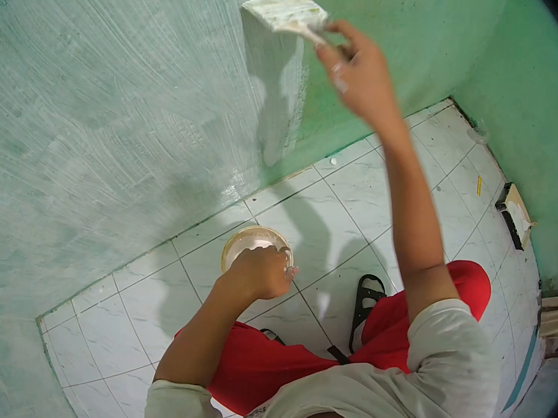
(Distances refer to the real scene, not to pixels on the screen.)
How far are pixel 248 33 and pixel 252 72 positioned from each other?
0.278 ft

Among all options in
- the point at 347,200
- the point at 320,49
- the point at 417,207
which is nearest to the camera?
the point at 320,49

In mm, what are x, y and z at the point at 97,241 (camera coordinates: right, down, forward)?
(-488, 88, 478)

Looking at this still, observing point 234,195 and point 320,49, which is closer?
point 320,49

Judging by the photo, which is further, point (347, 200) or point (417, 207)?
point (347, 200)

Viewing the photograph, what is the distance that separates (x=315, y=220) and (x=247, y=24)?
2.110 feet

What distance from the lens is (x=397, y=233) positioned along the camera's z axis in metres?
0.300

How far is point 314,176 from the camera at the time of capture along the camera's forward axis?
33.64 inches

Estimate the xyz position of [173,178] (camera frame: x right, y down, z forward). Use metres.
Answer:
(-0.241, -0.070, 0.487)

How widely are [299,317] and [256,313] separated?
5.42 inches

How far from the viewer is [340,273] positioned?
0.736 metres

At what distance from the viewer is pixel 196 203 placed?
0.654 meters

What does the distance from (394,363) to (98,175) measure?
25.61 inches

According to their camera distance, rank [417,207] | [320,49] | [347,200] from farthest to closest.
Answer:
[347,200] → [417,207] → [320,49]

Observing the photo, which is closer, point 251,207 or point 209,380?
point 209,380

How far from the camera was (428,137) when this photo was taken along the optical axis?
3.161ft

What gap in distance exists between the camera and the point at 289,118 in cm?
53.4

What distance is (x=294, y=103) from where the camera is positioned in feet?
1.616

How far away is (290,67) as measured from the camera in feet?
1.264

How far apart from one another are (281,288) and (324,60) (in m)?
0.301

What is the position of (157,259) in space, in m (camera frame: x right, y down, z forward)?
(-0.426, 0.181, 0.724)

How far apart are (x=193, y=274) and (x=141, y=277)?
213 millimetres

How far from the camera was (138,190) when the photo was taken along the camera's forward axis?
438 millimetres
